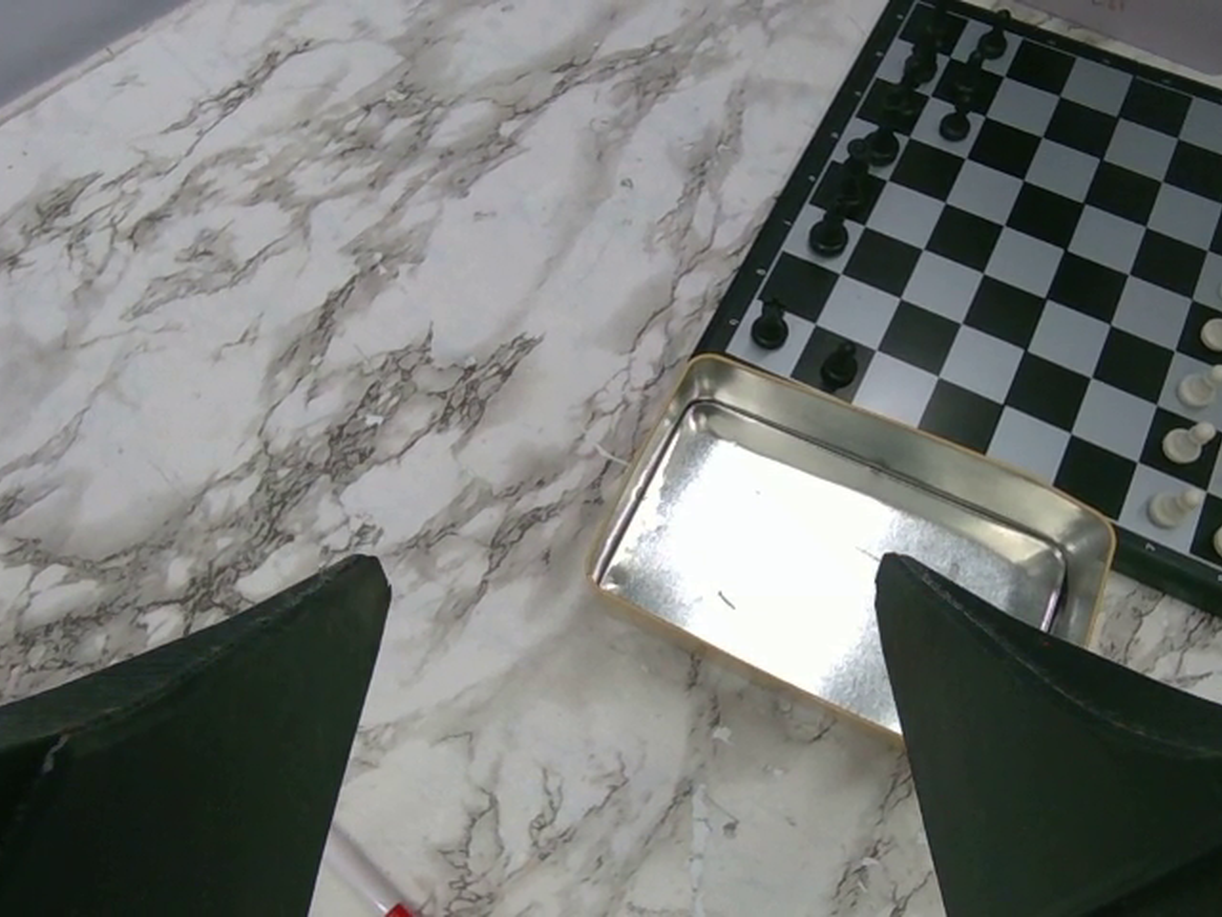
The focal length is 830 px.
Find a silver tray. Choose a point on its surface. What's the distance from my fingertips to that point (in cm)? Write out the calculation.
Where the fingertips would meet: at (627, 573), depth: about 14.9 cm
Silver tray: at (787, 488), depth: about 38.5 cm
Ahead = object depth - fingertip depth = 38.5 - 14.9 = 23.6 cm
Right of the fingertips: about 6.3 cm
Down from the fingertips: about -1.0 cm
Straight-line distance = sqrt(ahead^2 + right^2 + down^2) = sqrt(23.6^2 + 6.3^2 + (-1.0)^2) = 24.4 cm
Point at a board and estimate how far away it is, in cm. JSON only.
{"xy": [1016, 287], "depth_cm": 40.6}
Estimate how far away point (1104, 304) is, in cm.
40.1
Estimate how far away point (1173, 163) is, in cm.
43.0
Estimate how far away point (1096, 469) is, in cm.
37.3
